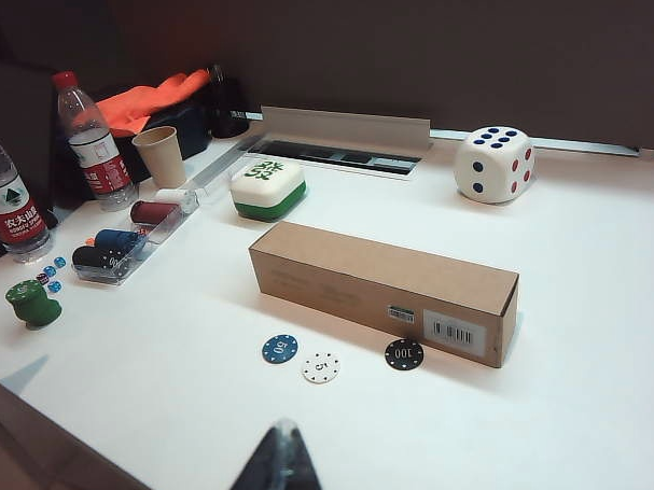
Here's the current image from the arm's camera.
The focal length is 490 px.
Please report the distance between the lens and the blue chip located at x=281, y=349. The depth is 0.523 m.
Which one is more in the foreground, the small flat black poker chip located at x=404, y=354 or the point at x=71, y=245? The small flat black poker chip located at x=404, y=354 is nearer the lens.
Please report the distance between the lens and the long brown cardboard box located at x=385, y=290. Maybe 0.485 m.
the depth at the point at x=223, y=350? Estimated at 0.537 m.
Which one is more in the foreground, the point at x=508, y=296 or the point at x=321, y=306? Looks like the point at x=508, y=296.
